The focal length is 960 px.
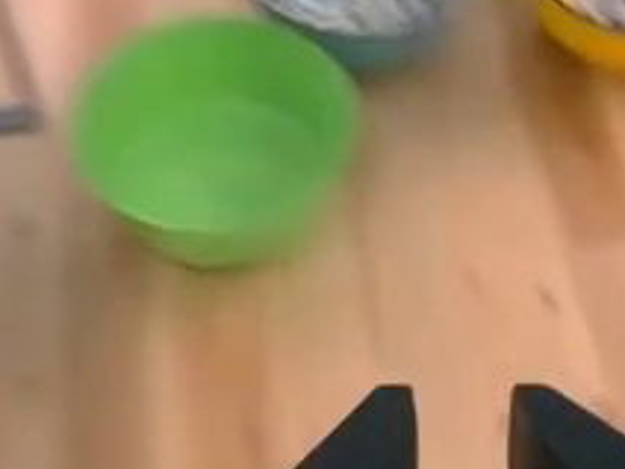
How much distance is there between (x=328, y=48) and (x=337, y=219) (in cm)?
7.9

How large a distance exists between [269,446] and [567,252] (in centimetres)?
15.7

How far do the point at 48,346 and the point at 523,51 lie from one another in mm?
274

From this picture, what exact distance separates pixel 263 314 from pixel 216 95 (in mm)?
115

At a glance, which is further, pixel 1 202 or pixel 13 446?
pixel 1 202

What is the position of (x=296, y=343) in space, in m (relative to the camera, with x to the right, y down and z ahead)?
(-0.006, 0.045, 0.396)

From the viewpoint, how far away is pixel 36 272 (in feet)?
1.377

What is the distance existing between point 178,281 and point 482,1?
22.9 centimetres

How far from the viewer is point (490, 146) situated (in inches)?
17.87

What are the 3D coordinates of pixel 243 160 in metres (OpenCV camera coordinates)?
(-0.031, -0.034, 0.448)

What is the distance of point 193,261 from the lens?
1.328 feet

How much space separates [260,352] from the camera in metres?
0.394

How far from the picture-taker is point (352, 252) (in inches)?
16.61

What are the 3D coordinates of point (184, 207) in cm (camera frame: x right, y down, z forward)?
(-5.6, -1.2, 43.3)

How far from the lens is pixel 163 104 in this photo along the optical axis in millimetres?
451

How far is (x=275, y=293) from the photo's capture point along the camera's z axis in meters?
0.411

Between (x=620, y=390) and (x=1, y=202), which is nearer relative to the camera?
(x=620, y=390)

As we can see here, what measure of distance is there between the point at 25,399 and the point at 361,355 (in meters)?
0.135

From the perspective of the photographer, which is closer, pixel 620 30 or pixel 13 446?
pixel 13 446

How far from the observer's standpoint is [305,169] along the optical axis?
0.443 meters

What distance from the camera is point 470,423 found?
0.374 meters
